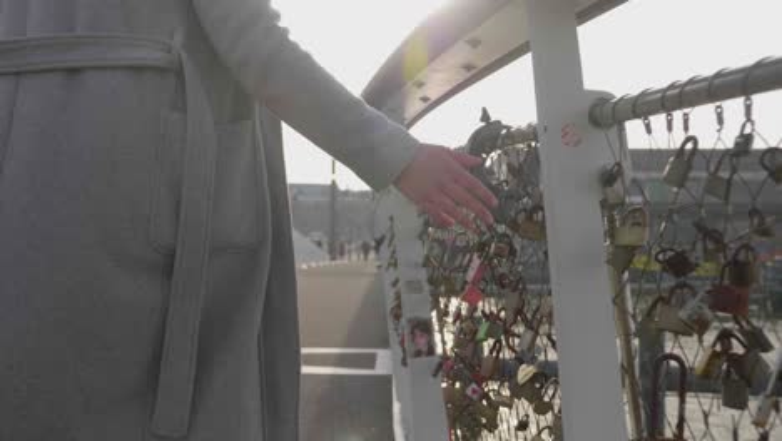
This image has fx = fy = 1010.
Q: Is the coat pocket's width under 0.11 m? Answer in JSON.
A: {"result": false}
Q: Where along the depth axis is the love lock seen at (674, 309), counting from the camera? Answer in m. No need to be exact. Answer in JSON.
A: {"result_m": 1.4}
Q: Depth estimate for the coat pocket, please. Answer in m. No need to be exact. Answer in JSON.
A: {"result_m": 1.4}
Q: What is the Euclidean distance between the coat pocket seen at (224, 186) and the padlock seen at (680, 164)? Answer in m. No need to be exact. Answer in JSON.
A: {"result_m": 0.6}
